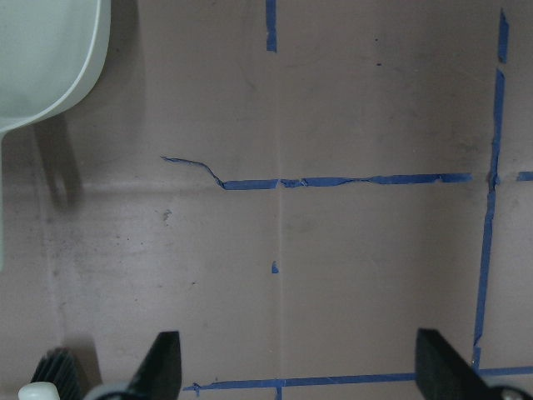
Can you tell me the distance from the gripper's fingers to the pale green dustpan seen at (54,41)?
It's 380 mm.
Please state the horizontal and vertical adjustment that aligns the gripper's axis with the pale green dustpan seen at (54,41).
You'd move 224 mm left and 189 mm up.
